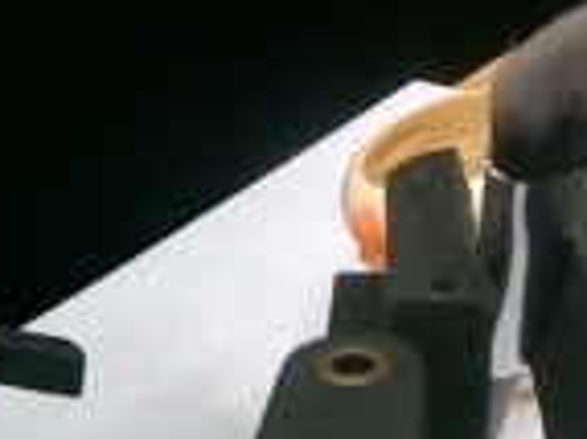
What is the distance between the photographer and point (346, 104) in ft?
4.92

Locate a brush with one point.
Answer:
(564, 100)

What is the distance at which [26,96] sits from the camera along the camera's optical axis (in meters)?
1.25

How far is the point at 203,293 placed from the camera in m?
0.53

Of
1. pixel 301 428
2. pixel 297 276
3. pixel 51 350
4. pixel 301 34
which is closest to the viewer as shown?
pixel 301 428

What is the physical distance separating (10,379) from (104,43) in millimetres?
970

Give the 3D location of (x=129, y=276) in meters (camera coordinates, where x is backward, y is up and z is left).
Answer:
(-0.579, -0.035, 0.100)

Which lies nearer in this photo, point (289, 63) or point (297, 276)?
point (297, 276)

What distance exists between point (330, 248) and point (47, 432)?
0.17m

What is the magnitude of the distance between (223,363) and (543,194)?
0.39 m

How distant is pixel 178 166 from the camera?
4.544ft

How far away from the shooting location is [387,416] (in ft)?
0.21

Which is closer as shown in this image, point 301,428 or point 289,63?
point 301,428

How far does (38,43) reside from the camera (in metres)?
1.23

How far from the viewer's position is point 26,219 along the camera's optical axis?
129.5 centimetres

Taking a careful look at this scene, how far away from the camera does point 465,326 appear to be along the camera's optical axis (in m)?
0.08

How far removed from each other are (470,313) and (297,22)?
1.37 metres

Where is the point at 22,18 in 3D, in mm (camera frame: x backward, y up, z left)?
(-1211, 264, 347)
